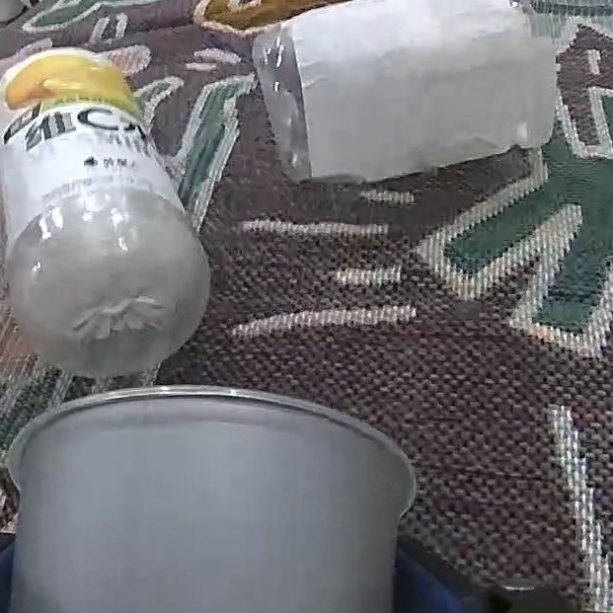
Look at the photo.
Question: If the frosted cup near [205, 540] stays put, which way does the white-wrapped bottle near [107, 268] go to reach it, right or left?
[a] left [b] right
Answer: b

Question: Is the measured width of the white-wrapped bottle above 30 mm?
[a] Yes [b] No
Answer: a

Question: is the frosted cup down or up from the white-wrapped bottle in the frame
[a] down [b] up
Answer: a

Question: camera-relative depth of the white-wrapped bottle versus the frosted cup: farther or closer?
[a] farther [b] closer
Answer: a

